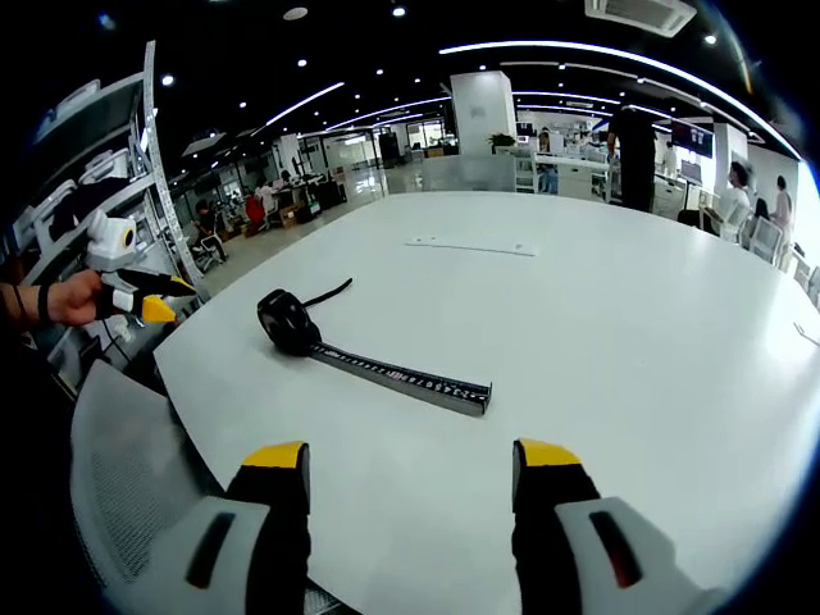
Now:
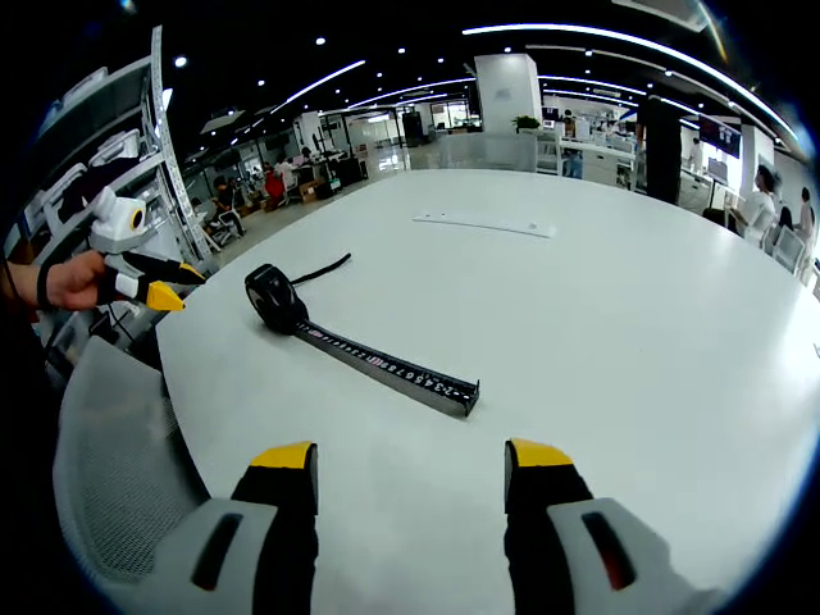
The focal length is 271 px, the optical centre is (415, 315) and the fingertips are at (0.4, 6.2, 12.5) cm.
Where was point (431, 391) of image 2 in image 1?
[450, 396]
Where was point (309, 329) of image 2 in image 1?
[325, 351]
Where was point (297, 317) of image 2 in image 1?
[311, 339]
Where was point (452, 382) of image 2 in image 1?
[468, 386]
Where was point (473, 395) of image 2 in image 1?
[487, 396]
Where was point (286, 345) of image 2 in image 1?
[300, 366]
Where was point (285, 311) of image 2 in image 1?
[299, 334]
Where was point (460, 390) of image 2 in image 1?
[476, 393]
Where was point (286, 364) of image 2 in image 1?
[301, 383]
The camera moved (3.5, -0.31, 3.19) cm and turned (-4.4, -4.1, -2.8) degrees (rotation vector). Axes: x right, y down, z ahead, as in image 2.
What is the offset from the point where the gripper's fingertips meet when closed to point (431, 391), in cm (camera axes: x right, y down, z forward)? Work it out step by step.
In image 1: (450, 396)
Lens distortion: small
Without the rotation = (450, 396) rotated by (4.4, 4.1, 2.8) degrees = (466, 377)
Disparity in x = 466 - 431 = 35 px
Pixels from centre = 466 - 415 = 51 px
Depth = (focal length * move right - pixels from centre * move ahead) / disparity = (271 * 3.5 - 51 * 3.19) / 35 = (948.5 - 162.69) / 35 = 785.81 / 35 = 22.5 cm
Right of the camera = (x - centre x) * depth / focal length = (431 - 415) * 22.5 / 271 = 1.3 cm
Down from the camera = (y - centre y) * depth / focal length = (391 - 315) * 22.5 / 271 = 6.3 cm
From the fingertips = (right, down, depth) - fingertips = (1.3, 6.3, 22.5) - (0.4, 6.2, 12.5) = (0.9, 0.1, 10.0) cm
Between the fingers? no
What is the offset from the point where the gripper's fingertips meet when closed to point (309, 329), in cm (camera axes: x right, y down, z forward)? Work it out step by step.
In image 1: (325, 351)
Lens distortion: small
Without the rotation = (325, 351) rotated by (4.4, 4.1, 2.8) degrees = (345, 326)
Disparity in x = 345 - 309 = 36 px
Pixels from centre = 345 - 415 = -70 px
Depth = (focal length * move right - pixels from centre * move ahead) / disparity = (271 * 3.5 - (-70) * 3.19) / 36 = (948.5 - (-223.3)) / 36 = 1171.8 / 36 = 32.5 cm
Right of the camera ≈ -13.4 cm
Down from the camera ≈ 1.8 cm
From the fingertips = (right, down, depth) - fingertips = (-13.4, 1.8, 32.5) - (0.4, 6.2, 12.5) = (-13.8, -4.4, 20.0) cm
Between the fingers? no
